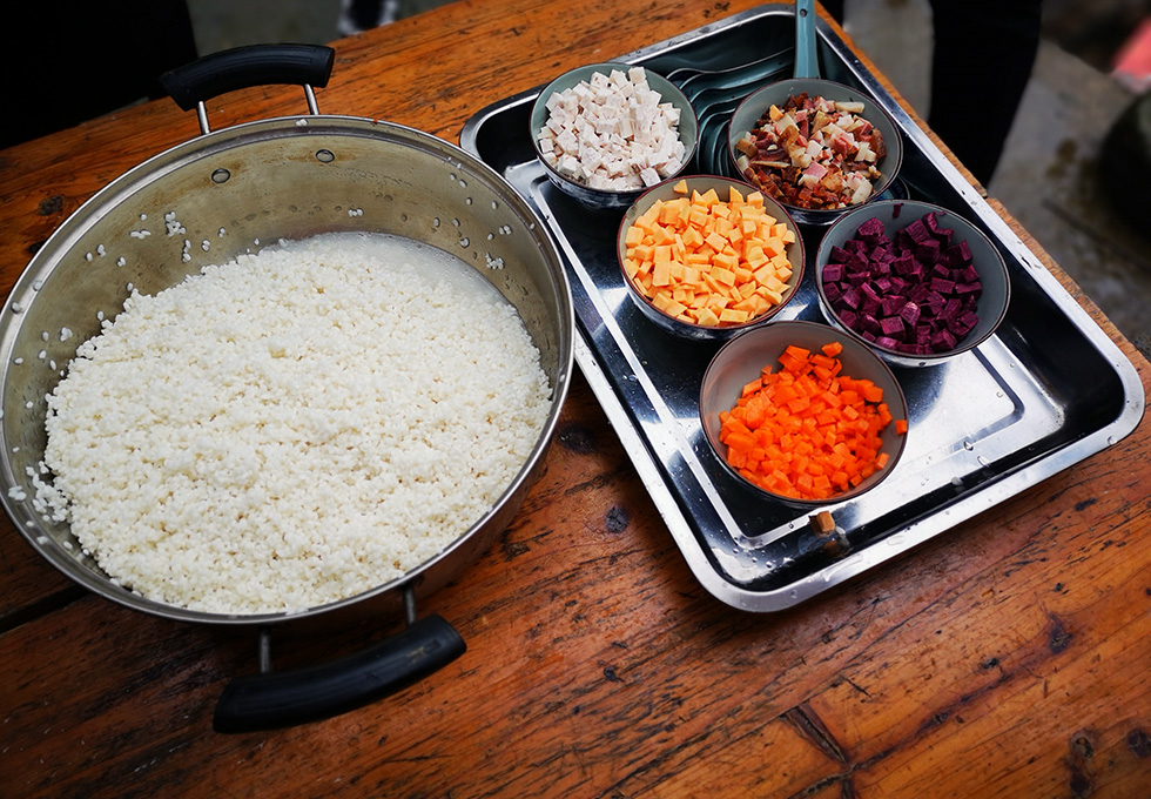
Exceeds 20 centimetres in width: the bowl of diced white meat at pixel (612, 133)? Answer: no
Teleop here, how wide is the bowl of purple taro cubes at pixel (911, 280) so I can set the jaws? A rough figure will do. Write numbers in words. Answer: twelve centimetres
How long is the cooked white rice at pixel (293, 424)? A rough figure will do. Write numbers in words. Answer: twenty-nine centimetres
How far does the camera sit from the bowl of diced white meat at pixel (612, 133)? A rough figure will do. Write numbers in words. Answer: sixty-five centimetres
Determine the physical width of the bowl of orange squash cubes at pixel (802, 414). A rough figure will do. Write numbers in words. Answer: twelve centimetres
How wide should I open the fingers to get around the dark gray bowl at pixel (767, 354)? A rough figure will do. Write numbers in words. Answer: twelve centimetres
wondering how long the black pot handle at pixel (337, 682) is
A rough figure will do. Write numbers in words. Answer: twelve centimetres
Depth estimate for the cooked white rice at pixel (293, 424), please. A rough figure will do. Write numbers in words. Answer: fifty-five centimetres
